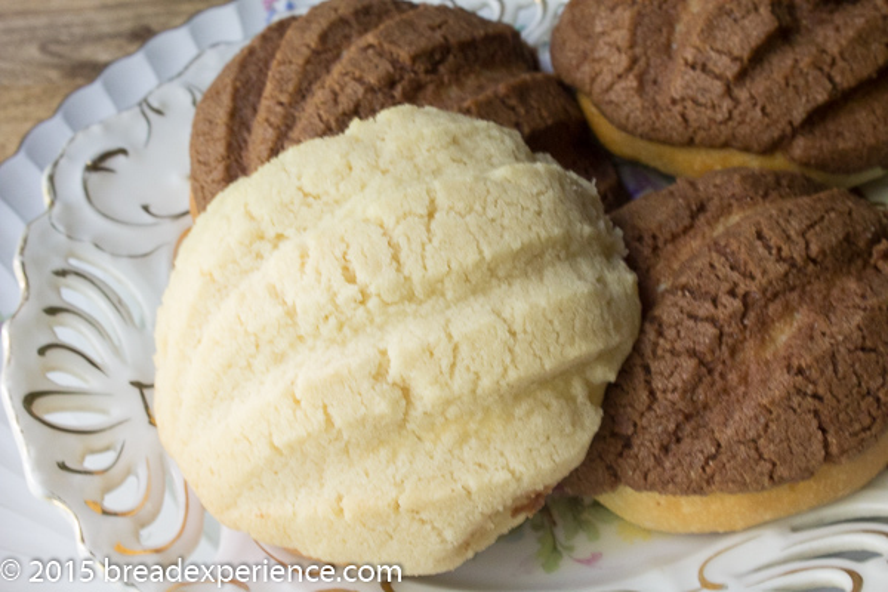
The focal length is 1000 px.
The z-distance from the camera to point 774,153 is 249 millimeters.
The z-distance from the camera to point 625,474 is 215 millimeters.
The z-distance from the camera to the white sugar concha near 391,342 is 197 millimeters.
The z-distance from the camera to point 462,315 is 199 millimeters.
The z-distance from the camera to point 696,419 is 210 millimeters.
